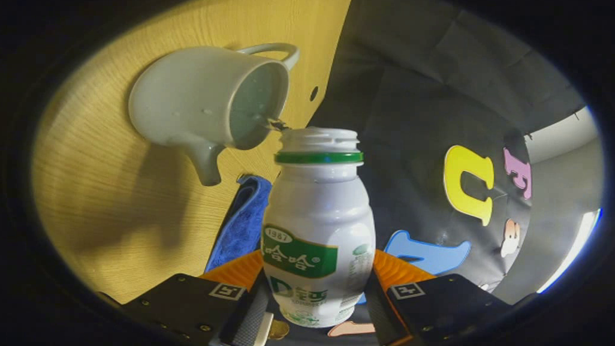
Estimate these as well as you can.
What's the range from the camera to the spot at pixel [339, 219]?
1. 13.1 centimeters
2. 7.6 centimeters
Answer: 2
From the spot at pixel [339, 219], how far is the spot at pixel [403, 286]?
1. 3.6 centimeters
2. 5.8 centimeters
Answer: 2
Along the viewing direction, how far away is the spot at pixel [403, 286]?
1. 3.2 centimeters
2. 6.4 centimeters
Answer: 2
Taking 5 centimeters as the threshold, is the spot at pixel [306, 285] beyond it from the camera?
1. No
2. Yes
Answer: 2
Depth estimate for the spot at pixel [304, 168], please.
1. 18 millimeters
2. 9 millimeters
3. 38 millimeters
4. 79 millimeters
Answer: 4
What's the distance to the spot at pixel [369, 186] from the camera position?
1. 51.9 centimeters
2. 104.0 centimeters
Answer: 1
